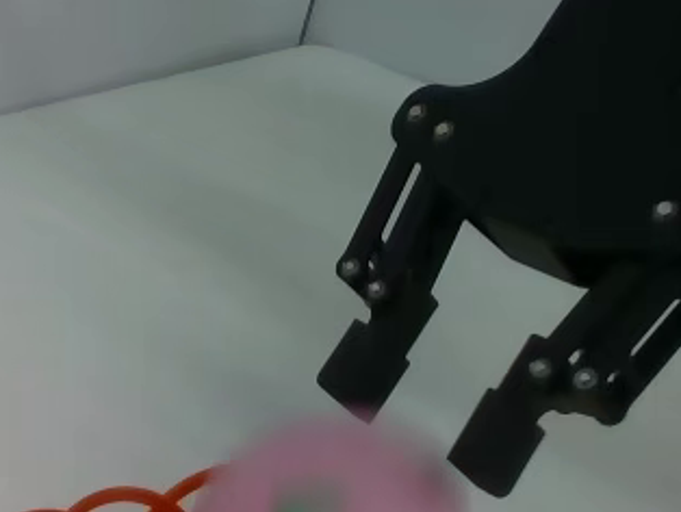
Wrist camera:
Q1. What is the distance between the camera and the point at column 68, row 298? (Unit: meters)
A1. 0.48 meters

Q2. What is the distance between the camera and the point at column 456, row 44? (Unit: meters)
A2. 0.87 meters

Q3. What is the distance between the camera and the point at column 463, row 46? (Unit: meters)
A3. 0.87 meters

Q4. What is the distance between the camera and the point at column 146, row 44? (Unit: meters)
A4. 0.71 meters

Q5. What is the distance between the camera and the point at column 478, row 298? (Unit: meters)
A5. 0.58 meters

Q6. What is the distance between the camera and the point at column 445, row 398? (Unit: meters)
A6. 0.49 meters

